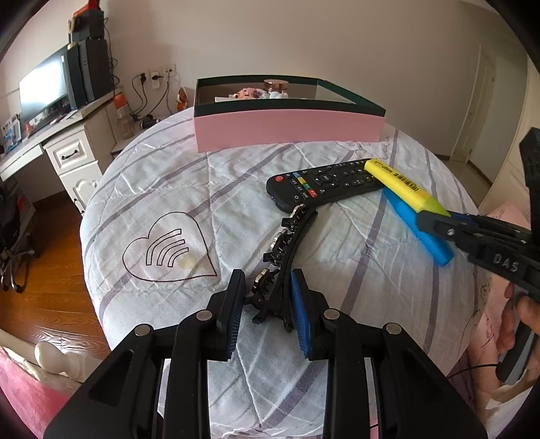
- what depth is the black remote at <323, 182> at
Use cm.
- 17.6 centimeters
- How far does the camera sit from pixel <291, 291>? Use cm.
- 10.9 centimeters
- Estimate depth: the pink box at <287, 128>. Use cm.
- 23.6 centimeters
- What distance is there between the black remote at <323, 182> and the yellow highlighter at <401, 184>? Use cm.
- 7.5 centimeters
- What is the direct line distance between the pink box at <287, 128> and pixel <216, 261>? Use cm.
- 18.6 centimeters
- Give me the direct distance from the black jewelled hair clip at <287, 257> to pixel <175, 288>. Use cm.
- 7.1 centimeters
